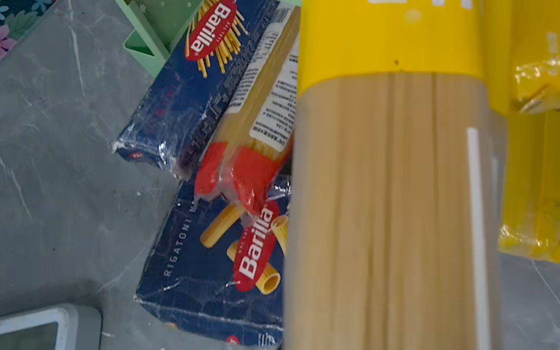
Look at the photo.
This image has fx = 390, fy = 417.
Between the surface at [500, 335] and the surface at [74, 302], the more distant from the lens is the surface at [74, 302].
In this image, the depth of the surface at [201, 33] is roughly 41 cm.
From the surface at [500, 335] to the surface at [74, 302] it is 53 cm.
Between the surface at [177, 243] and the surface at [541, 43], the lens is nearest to the surface at [541, 43].
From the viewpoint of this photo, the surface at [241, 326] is 41 cm away.
